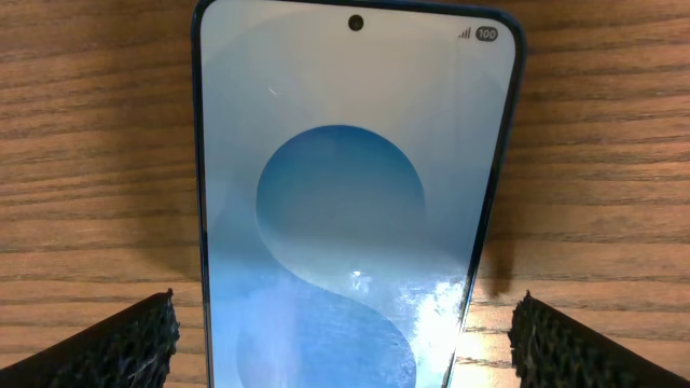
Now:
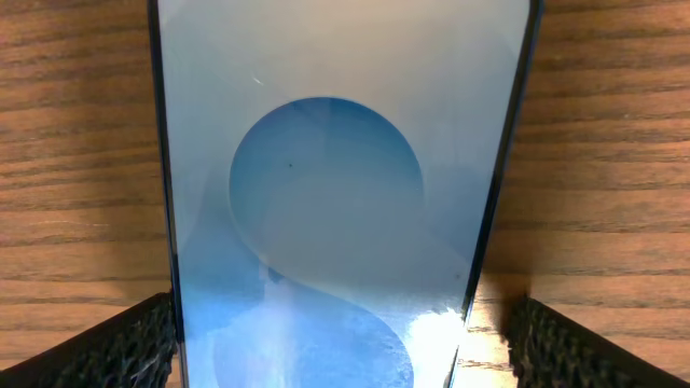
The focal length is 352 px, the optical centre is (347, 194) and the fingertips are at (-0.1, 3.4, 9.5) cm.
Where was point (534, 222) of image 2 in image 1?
[523, 233]
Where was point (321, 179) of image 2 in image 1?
[337, 195]
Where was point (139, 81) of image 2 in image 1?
[179, 107]
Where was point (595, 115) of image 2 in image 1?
[576, 140]
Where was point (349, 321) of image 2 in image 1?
[357, 319]
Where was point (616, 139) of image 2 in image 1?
[594, 161]
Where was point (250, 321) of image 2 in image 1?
[269, 320]
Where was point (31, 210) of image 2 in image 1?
[80, 219]
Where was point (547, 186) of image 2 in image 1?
[534, 202]
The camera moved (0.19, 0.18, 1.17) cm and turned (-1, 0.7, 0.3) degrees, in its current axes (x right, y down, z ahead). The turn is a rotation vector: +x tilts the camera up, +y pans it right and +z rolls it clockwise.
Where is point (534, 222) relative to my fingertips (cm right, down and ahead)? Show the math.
Match in image 1: (523, 233)
Lens distortion: small
Without the rotation = (523, 233) rotated by (1, -0.7, -0.3) degrees = (518, 226)
Parallax in x = 518 - 534 = -16 px
Pixels from centre = 518 - 347 = 171 px
Depth = (focal length × move right - pixels from centre × move ahead) / parallax = (352 × 0.19 - 171 × 1.17) / (-16) = (66.88 - 200.07) / (-16) = -133.19 / (-16) = 8.3 cm
Right of the camera = (x - centre x) × depth / focal length = (534 - 347) × 8.3 / 352 = 4.4 cm
Down from the camera = (y - centre y) × depth / focal length = (222 - 194) × 8.3 / 352 = 0.7 cm
From the fingertips = (right, down, depth) - fingertips = (4.4, 0.7, 8.3) - (-0.1, 3.4, 9.5) = (4.5, -2.7, -1.2) cm
Between the fingers? no
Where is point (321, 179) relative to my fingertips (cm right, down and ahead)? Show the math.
Match in image 1: (337, 195)
Lens distortion: small
Without the rotation = (337, 195) rotated by (1, -0.7, -0.3) degrees = (333, 189)
Parallax in x = 333 - 321 = 12 px
Pixels from centre = 333 - 347 = -14 px
Depth = (focal length × move right - pixels from centre × move ahead) / parallax = (352 × 0.19 - (-14) × 1.17) / 12 = (66.88 - (-16.38)) / 12 = 83.26 / 12 = 6.9 cm
Right of the camera = (x - centre x) × depth / focal length = (321 - 347) × 6.9 / 352 = -0.5 cm
Down from the camera = (y - centre y) × depth / focal length = (179 - 194) × 6.9 / 352 = -0.3 cm
From the fingertips = (right, down, depth) - fingertips = (-0.5, -0.3, 6.9) - (-0.1, 3.4, 9.5) = (-0.4, -3.7, -2.6) cm
Between the fingers? no
